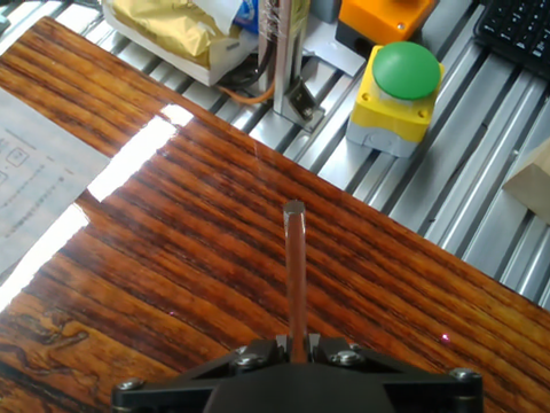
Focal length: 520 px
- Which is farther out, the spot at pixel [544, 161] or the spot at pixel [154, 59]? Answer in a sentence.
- It's the spot at pixel [154, 59].
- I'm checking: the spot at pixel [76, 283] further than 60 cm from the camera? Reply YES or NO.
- NO
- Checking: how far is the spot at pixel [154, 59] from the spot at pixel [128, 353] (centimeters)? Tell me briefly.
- About 29.3 cm, straight-line.
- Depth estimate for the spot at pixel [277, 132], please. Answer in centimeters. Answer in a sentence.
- The spot at pixel [277, 132] sits about 51.6 cm away.
